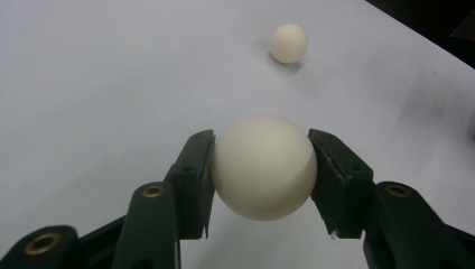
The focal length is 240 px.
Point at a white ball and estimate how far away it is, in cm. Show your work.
Position in the image: (264, 158)
Edges: (255, 219), (273, 115)
Apparent size = sqrt((273 - 255)**2 + (219 - 115)**2) = 106 px
Real size ~ 3.4 cm
Distance = focal length * real size / apparent size = 240 * 3.4 / 106 = 7.7 cm
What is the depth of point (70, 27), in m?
0.223
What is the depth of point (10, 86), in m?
0.179
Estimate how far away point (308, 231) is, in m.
0.176
